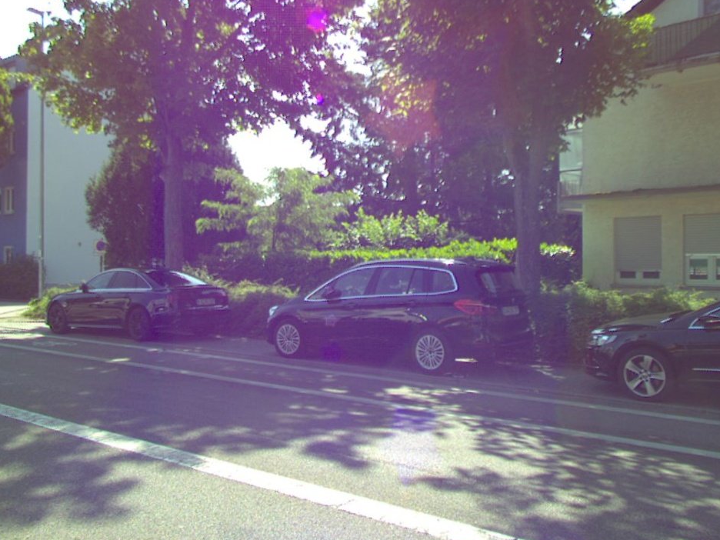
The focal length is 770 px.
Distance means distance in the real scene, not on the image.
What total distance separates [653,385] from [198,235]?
18440 mm

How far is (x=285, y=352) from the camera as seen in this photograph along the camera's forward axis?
497 inches

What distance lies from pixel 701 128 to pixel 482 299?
11.2 m

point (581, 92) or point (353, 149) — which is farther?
point (353, 149)

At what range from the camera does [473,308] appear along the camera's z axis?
416 inches

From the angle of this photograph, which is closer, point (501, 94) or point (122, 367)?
point (122, 367)

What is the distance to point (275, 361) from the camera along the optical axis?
1264cm

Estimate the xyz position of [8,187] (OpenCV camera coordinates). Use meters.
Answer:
(-16.43, -3.74, 34.82)

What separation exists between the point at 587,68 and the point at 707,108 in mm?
7841

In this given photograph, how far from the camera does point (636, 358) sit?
363 inches

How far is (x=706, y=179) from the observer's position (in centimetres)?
1873

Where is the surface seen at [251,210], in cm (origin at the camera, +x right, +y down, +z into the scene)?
(-331, -176, 2314)

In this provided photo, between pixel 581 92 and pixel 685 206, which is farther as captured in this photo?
pixel 685 206

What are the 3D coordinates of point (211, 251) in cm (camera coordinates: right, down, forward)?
(-495, -58, 2531)

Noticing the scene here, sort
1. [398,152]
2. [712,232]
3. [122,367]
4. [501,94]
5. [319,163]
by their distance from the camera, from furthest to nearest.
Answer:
1. [319,163]
2. [398,152]
3. [712,232]
4. [501,94]
5. [122,367]

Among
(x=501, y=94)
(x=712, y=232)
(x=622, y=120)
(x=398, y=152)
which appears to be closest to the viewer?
(x=501, y=94)

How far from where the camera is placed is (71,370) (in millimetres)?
10499

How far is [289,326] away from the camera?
12619 millimetres

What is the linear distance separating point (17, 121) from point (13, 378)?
2845 cm

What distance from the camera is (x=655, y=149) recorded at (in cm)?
1958

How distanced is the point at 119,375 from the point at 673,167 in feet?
48.3

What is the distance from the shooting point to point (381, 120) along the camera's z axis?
3847cm

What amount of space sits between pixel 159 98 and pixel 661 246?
12.7 metres
